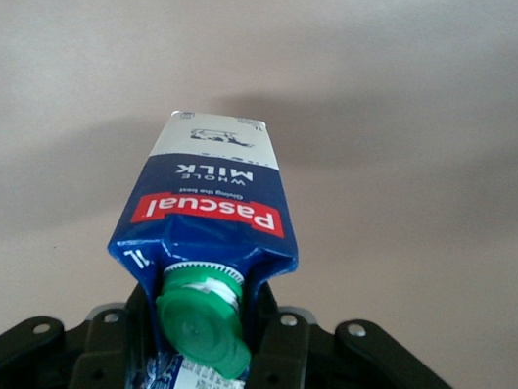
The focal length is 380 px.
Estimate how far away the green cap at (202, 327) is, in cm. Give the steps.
Real span ≈ 3.4 cm
Endpoints: (194, 265), (208, 366)
Span in the image = √((208 - 194)² + (366 - 265)²) = 102 px
Distance = focal length · real span / span in the image = 380 · 3.4 / 102 = 12.7 cm
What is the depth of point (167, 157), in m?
0.188
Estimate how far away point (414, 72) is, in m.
0.422
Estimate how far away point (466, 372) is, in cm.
54.9
